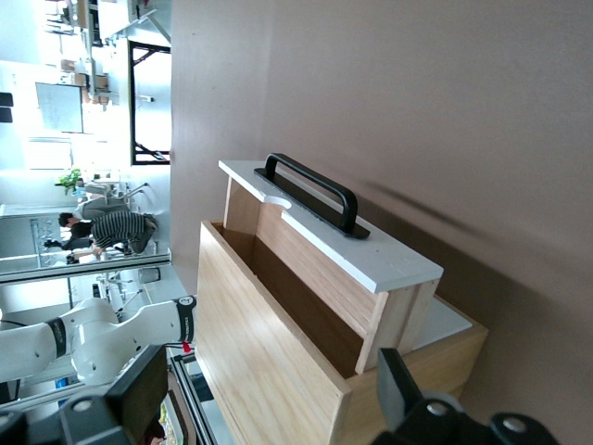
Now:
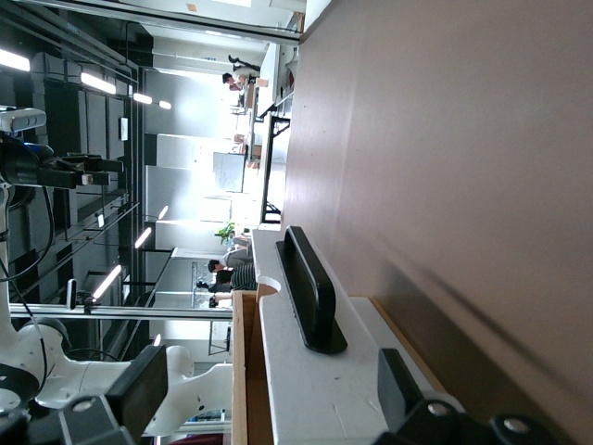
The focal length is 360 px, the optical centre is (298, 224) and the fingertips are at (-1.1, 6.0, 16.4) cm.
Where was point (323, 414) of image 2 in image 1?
[386, 268]
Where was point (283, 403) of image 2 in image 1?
[361, 266]
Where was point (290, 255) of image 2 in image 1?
[272, 178]
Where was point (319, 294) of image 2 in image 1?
[346, 198]
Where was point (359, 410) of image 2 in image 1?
[402, 263]
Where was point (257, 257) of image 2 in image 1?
[249, 183]
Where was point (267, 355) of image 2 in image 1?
[325, 245]
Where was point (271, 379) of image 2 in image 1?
[343, 256]
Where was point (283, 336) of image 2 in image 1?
[325, 233]
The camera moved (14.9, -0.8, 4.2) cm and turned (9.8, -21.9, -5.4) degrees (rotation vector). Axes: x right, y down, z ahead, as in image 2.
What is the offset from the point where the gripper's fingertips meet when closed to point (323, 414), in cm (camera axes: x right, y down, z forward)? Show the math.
Same point in image 1: (386, 268)
Lens distortion: small
Without the rotation = (386, 268) rotated by (-9.8, 21.9, 5.4) degrees = (555, 367)
Parallax in x = 555 - 323 = 232 px
Pixels from centre = 555 - 298 = 257 px
Depth = (focal length × move right - pixels from centre × move ahead) / parallax = (360 × 14.9 - 257 × 4.2) / 232 = (5364 - 1079.4) / 232 = 4284.6 / 232 = 18.5 cm
Right of the camera = (x - centre x) × depth / focal length = (323 - 298) × 18.5 / 360 = 1.3 cm
Down from the camera = (y - centre y) × depth / focal length = (414 - 224) × 18.5 / 360 = 9.8 cm
From the fingertips = (right, down, depth) - fingertips = (1.3, 9.8, 18.5) - (-1.1, 6.0, 16.4) = (2.4, 3.8, 2.1) cm
Is that point where the fingertips would close? no
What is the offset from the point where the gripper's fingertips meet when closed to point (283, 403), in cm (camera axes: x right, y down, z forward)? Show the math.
Same point in image 1: (361, 266)
Lens distortion: small
Without the rotation = (361, 266) rotated by (-9.8, 21.9, 5.4) degrees = (519, 358)
Parallax in x = 519 - 283 = 236 px
Pixels from centre = 519 - 298 = 221 px
Depth = (focal length × move right - pixels from centre × move ahead) / parallax = (360 × 14.9 - 221 × 4.2) / 236 = (5364 - 928.2) / 236 = 4435.8 / 236 = 18.8 cm
Right of the camera ≈ -0.8 cm
Down from the camera ≈ 9.5 cm
From the fingertips = (right, down, depth) - fingertips = (-0.8, 9.5, 18.8) - (-1.1, 6.0, 16.4) = (0.3, 3.5, 2.4) cm
Is that point where the fingertips would close? no
